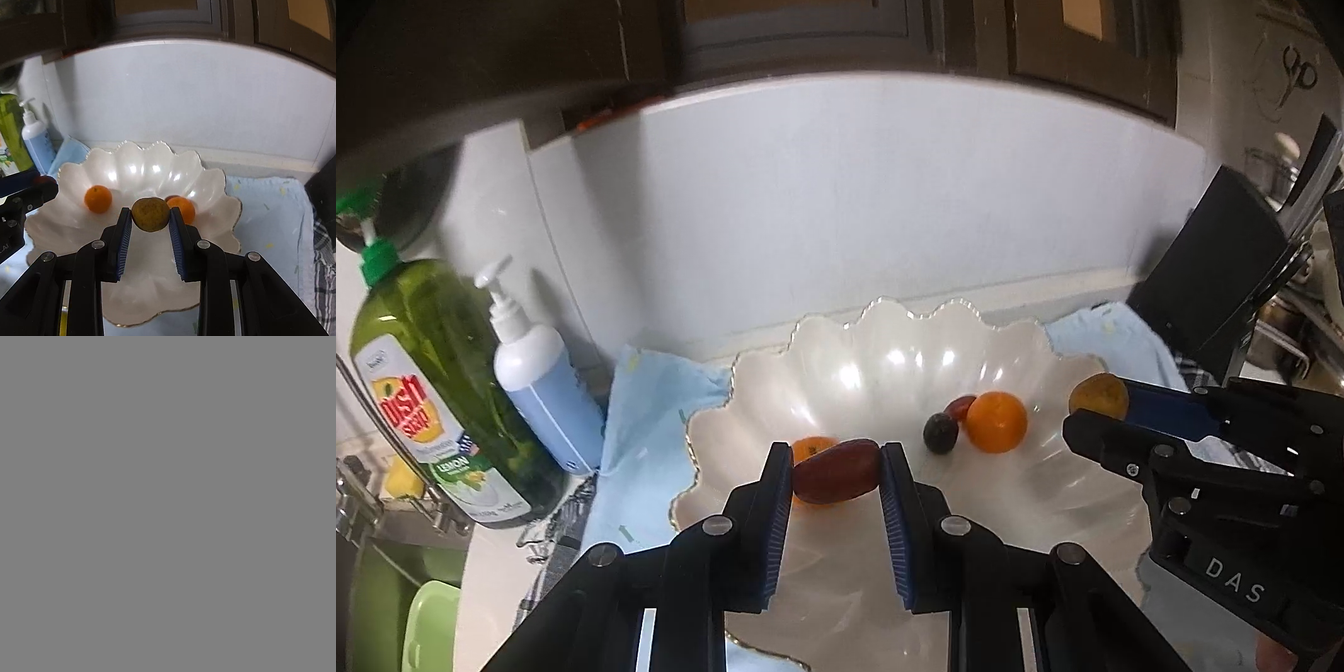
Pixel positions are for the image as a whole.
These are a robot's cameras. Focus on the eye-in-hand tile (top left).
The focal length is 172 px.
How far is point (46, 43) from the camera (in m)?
0.182
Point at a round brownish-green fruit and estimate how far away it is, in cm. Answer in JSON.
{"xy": [150, 215], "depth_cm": 10.8}
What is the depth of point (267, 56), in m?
0.175
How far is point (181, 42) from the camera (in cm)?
20.3
